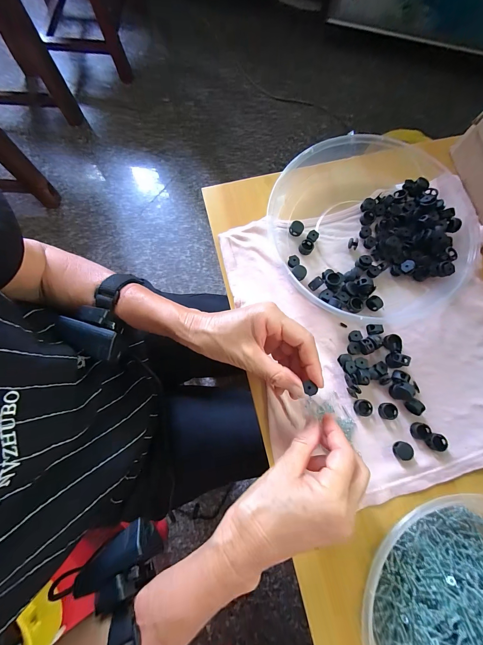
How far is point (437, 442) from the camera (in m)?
0.276
